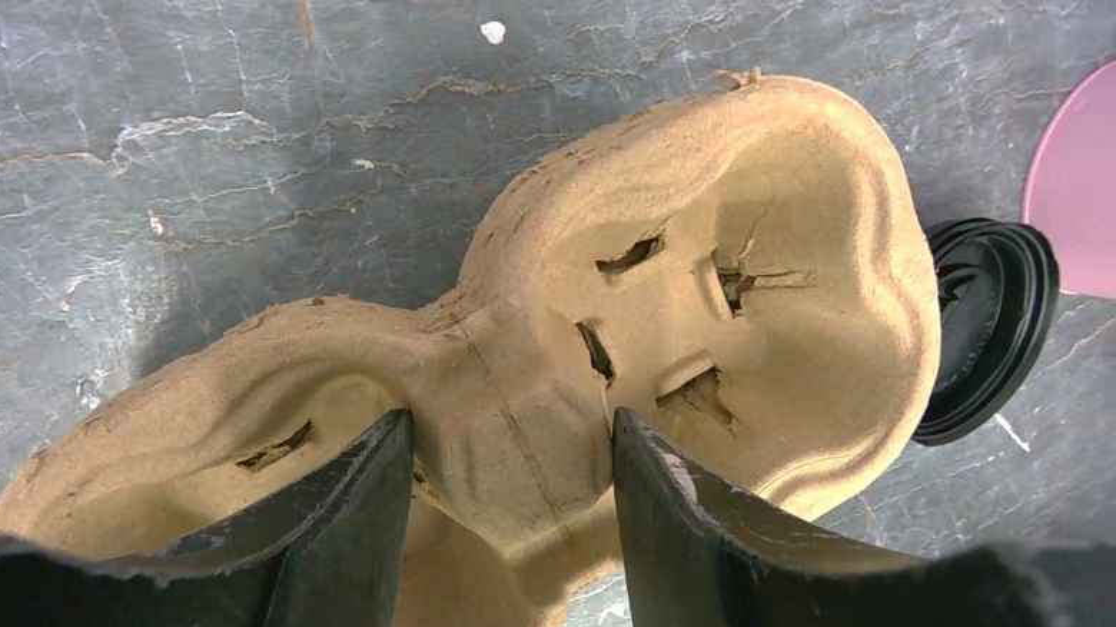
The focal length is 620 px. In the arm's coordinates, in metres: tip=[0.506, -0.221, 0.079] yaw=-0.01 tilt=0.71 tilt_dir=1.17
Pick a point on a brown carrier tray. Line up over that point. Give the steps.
Brown carrier tray: pixel (761, 287)
Going straight down, the gripper lands at: (511, 422)
Offset right in the image ≈ 0.075 m
Offset up in the image ≈ 0.029 m
Image right, in the arm's axes = (cos(yaw), sin(yaw)) = (cos(-0.01), sin(-0.01)) = (1.000, -0.010)
Image up, in the arm's axes = (-sin(yaw), cos(yaw)) = (0.010, 1.000)
Move = offset right · image right + offset up · image up = 0.075 · (1.000, -0.010) + 0.029 · (0.010, 1.000) = (0.075, 0.028) m
Target = tip + move = (0.506, -0.221) + (0.075, 0.028) = (0.581, -0.193) m
Length of the move = √(0.075² + 0.028²) = 0.080 m
Already lined up (within 0.02 m)? 0.080 ≥ 0.02, so no
